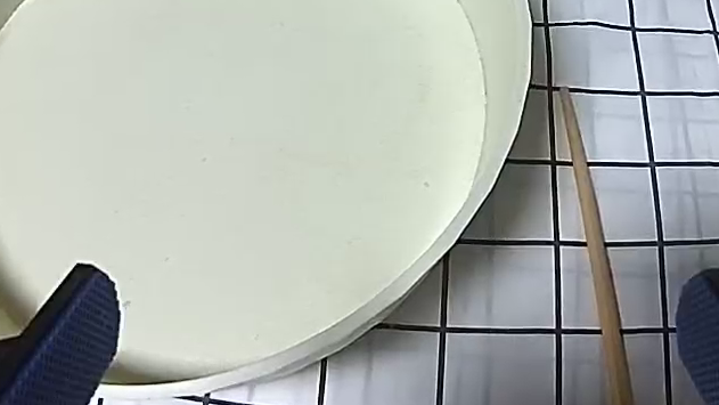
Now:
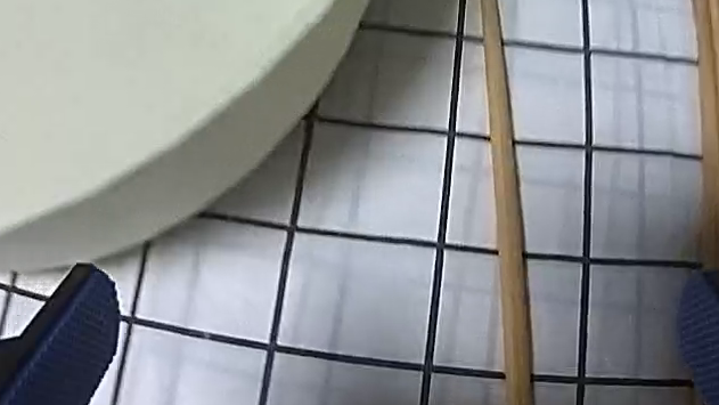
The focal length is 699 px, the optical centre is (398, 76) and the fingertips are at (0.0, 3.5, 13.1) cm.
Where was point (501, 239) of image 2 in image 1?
[603, 321]
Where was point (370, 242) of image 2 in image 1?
[504, 334]
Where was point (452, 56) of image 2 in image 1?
[550, 179]
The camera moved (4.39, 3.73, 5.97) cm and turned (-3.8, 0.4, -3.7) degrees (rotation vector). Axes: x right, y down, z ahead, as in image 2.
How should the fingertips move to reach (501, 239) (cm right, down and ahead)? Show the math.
Match in image 1: (603, 321)
Lens distortion: too large to triangulate
Depth ≈ 21.6 cm
Right of the camera ≈ 3.3 cm
Down from the camera ≈ 5.2 cm
From the fingertips = (right, down, depth) - fingertips = (3.3, 5.2, 21.6) - (0.0, 3.5, 13.1) = (3.3, 1.7, 8.5) cm
Between the fingers? no
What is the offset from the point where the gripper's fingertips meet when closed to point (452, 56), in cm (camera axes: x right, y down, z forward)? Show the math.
Match in image 1: (550, 179)
Lens distortion: small
Without the rotation = (550, 179) rotated by (3.8, -0.4, 3.7) degrees = (538, 141)
Disparity in x = 538 - 452 = 86 px
Pixels from centre = 538 - 398 = 140 px
Depth = (focal length × move right - pixels from centre × move ahead) / disparity = (699 × 4.39 - 140 × 5.97) / 86 = (3068.61 - 835.8) / 86 = 2232.81 / 86 = 26.0 cm
Right of the camera = (x - centre x) × depth / focal length = (452 - 398) × 26.0 / 699 = 2.0 cm
Down from the camera = (y - centre y) × depth / focal length = (56 - 76) × 26.0 / 699 = -0.7 cm
From the fingertips = (right, down, depth) - fingertips = (2.0, -0.7, 26.0) - (0.0, 3.5, 13.1) = (2.0, -4.2, 12.9) cm
Between the fingers? no
